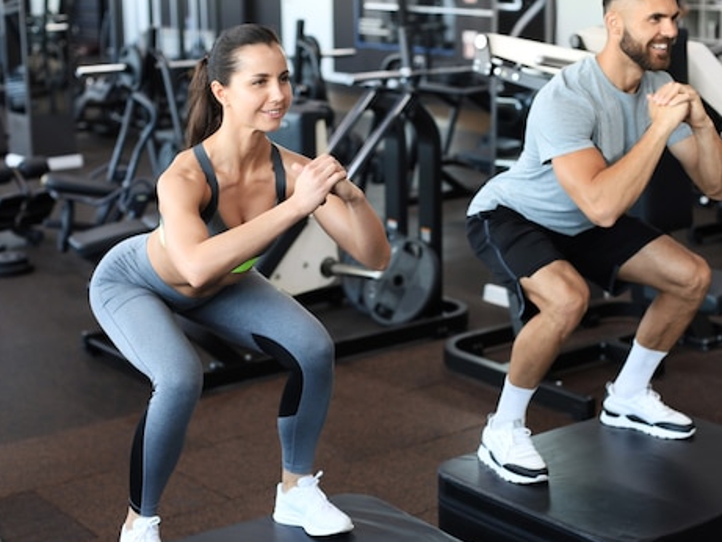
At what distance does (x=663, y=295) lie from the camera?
2956mm

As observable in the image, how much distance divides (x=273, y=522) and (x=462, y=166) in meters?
5.71

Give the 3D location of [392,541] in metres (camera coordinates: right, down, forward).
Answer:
(0.06, 0.51, 2.41)

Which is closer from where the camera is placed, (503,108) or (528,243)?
(528,243)

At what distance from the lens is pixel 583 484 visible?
2589mm

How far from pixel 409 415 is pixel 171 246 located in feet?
6.08

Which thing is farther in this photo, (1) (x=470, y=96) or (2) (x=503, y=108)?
(1) (x=470, y=96)

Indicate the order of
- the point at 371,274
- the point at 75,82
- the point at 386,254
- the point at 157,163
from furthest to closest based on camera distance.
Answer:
the point at 75,82, the point at 157,163, the point at 371,274, the point at 386,254

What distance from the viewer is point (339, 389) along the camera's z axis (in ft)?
13.7

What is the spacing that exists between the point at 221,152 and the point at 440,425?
175 centimetres

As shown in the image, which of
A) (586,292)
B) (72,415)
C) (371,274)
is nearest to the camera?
(586,292)

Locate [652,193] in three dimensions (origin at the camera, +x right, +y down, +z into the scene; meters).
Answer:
(0.93, -0.25, 4.01)

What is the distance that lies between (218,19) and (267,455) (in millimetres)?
9295

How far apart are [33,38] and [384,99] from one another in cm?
421

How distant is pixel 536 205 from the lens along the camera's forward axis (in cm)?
295

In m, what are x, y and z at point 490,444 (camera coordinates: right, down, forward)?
(0.28, 0.37, 2.73)

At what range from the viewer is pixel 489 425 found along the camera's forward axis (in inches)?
111

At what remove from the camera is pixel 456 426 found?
12.5 ft

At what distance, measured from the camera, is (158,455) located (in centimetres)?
224

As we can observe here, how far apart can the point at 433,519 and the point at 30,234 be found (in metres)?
3.78

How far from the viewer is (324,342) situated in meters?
2.32

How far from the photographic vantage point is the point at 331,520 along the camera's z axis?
2418 millimetres

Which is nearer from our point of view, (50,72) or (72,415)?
(72,415)
